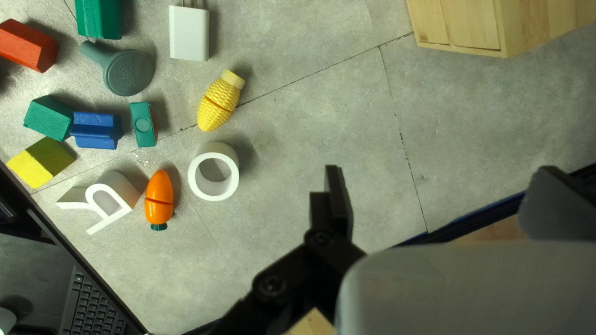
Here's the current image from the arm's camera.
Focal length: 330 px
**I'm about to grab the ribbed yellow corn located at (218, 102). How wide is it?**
Best guess: 3.5 centimeters.

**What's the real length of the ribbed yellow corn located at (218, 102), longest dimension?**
Somewhere around 7.5 centimeters.

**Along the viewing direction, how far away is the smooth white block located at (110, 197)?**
Close to 41.8 centimeters.

